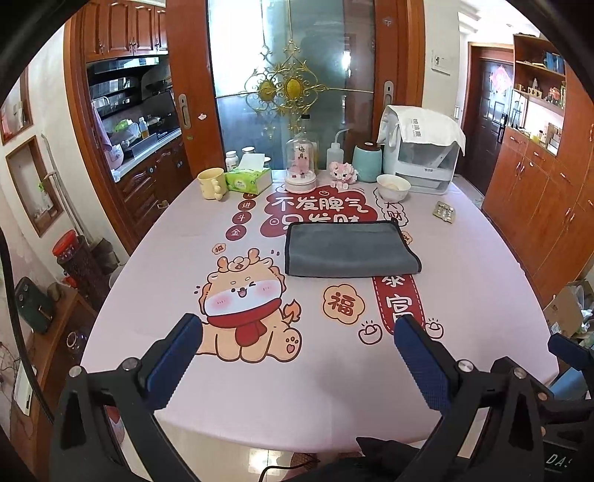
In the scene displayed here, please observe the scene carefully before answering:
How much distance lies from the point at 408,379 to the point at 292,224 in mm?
435

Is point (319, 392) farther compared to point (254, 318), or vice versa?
point (254, 318)

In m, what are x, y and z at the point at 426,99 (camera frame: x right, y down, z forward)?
(0.498, -0.579, 0.619)

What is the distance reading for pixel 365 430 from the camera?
249 mm

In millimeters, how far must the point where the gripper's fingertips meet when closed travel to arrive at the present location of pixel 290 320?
286

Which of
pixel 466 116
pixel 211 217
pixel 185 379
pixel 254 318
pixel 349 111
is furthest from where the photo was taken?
pixel 466 116

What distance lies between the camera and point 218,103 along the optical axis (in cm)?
72.3

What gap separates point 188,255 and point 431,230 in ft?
2.203

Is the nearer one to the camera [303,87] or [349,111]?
[303,87]

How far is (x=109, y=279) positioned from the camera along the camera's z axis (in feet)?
4.085

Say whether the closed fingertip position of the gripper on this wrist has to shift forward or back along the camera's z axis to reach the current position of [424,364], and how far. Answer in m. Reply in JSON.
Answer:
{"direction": "back", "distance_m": 0.057}

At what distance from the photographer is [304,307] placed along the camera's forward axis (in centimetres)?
42.1

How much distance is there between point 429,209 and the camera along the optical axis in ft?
2.154

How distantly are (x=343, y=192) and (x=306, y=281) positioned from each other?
1.302 feet

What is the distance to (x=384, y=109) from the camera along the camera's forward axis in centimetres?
64.8

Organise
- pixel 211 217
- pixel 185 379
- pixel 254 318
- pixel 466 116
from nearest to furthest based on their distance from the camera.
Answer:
pixel 185 379, pixel 254 318, pixel 211 217, pixel 466 116

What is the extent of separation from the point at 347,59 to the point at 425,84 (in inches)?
12.09

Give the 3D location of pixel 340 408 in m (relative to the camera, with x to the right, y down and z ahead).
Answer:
(0.068, 0.237, 0.281)

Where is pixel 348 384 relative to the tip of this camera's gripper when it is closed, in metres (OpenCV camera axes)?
(0.083, 0.174, 0.178)

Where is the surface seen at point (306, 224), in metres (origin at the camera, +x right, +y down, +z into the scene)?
(0.028, -0.068, 0.586)

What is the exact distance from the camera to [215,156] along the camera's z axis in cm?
86.3

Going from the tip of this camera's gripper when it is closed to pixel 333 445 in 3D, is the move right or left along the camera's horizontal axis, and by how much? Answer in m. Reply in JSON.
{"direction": "right", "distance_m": 0.056}

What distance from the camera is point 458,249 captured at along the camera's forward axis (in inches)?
20.23

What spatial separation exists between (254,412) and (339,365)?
156mm

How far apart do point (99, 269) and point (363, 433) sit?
5.919 feet

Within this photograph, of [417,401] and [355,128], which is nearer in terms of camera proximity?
[417,401]

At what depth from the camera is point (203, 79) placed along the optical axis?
2.095ft
